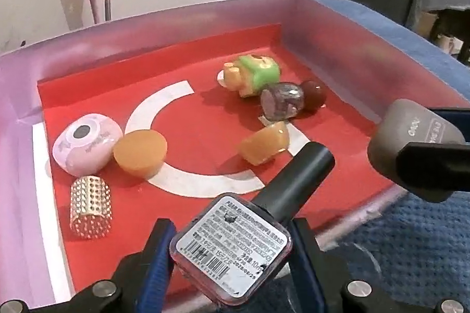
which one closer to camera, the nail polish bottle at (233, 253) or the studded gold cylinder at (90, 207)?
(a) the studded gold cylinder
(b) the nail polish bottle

b

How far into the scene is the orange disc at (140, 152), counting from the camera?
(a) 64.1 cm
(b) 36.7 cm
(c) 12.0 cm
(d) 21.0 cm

d

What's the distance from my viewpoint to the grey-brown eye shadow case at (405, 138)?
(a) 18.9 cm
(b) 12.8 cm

b

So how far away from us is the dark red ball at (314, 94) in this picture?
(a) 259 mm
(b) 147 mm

a

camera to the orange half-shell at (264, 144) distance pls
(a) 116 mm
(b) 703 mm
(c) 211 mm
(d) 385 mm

c

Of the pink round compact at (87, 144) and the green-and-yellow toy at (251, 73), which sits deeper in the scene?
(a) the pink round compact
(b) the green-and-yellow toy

b

